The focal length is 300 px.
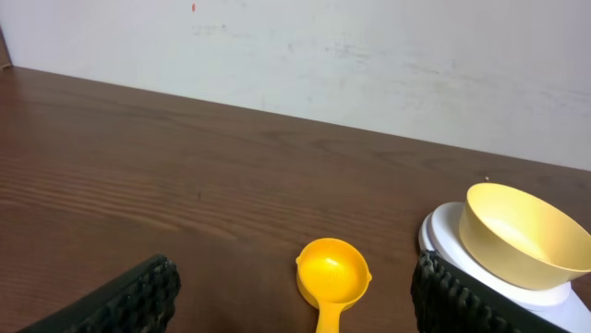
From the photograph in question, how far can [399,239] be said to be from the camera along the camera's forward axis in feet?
1.177

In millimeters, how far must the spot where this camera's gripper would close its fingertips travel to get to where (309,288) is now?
193

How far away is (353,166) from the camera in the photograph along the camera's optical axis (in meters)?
0.483

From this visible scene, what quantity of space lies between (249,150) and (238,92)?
174 mm

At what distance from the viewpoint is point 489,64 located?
55.8cm

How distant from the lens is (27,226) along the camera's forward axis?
27.9 cm

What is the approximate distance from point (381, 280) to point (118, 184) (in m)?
0.313

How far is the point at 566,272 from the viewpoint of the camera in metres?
0.244

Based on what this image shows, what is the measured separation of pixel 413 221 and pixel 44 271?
1.275 ft

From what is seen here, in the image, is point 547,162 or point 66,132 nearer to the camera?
point 66,132

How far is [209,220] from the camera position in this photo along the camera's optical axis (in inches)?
12.88

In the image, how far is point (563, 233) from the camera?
306mm

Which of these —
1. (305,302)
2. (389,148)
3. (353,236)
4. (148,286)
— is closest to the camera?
(148,286)

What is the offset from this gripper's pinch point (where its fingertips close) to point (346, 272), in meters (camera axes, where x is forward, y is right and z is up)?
(0.189, 0.047, -0.066)

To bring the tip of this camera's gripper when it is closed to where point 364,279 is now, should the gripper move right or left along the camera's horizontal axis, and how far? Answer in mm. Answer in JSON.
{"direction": "right", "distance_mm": 59}

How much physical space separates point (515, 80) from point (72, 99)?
80.9 centimetres

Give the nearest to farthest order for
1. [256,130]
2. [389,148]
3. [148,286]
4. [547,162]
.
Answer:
[148,286] → [256,130] → [389,148] → [547,162]

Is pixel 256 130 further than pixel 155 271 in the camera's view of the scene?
Yes

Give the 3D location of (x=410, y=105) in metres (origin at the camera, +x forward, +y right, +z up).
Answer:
(0.599, 0.224, 0.122)

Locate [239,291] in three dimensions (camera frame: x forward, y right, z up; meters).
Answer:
(0.263, -0.052, -0.110)

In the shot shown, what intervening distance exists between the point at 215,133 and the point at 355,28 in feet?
0.997

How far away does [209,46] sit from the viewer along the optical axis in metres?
0.545

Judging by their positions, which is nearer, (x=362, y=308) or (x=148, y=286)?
(x=148, y=286)

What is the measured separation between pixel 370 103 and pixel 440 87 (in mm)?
135

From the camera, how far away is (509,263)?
26.3cm

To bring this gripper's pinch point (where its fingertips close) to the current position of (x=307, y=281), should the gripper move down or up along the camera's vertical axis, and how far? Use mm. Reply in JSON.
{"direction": "down", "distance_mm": 72}

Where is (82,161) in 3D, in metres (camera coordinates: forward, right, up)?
(0.373, -0.271, 0.007)
